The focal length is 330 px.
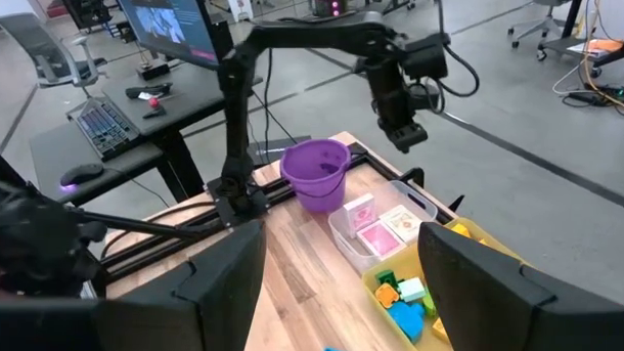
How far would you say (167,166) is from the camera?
1187mm

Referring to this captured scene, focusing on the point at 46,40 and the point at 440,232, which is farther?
the point at 46,40

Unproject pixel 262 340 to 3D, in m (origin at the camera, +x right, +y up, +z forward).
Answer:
(-0.090, -0.300, 0.601)

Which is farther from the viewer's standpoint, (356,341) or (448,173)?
(448,173)

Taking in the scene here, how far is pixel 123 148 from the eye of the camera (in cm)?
109.0

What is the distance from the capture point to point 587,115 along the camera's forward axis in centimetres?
242.6

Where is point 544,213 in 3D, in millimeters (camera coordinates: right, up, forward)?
(1282, -208, 1810)

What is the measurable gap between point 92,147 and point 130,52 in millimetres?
4002

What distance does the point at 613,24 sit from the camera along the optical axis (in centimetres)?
300.6

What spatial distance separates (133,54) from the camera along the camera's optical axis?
14.284ft

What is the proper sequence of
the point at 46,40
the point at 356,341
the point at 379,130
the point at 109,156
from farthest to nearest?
1. the point at 46,40
2. the point at 379,130
3. the point at 109,156
4. the point at 356,341

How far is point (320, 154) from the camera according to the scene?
2.797 feet

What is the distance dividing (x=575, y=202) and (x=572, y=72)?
68.79 inches

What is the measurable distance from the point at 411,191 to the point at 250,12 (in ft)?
18.97

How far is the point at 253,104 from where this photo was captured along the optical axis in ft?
11.21

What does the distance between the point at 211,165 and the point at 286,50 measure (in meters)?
2.57

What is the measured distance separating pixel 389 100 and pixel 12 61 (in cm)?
668.6

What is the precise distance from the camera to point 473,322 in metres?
0.08

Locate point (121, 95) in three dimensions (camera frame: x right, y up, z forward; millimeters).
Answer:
(-725, 304, 1256)

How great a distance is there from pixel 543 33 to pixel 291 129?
2.94m

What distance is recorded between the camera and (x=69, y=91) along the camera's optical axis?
13.211 feet

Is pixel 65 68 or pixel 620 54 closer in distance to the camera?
pixel 620 54

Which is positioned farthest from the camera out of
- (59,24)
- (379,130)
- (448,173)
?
(59,24)
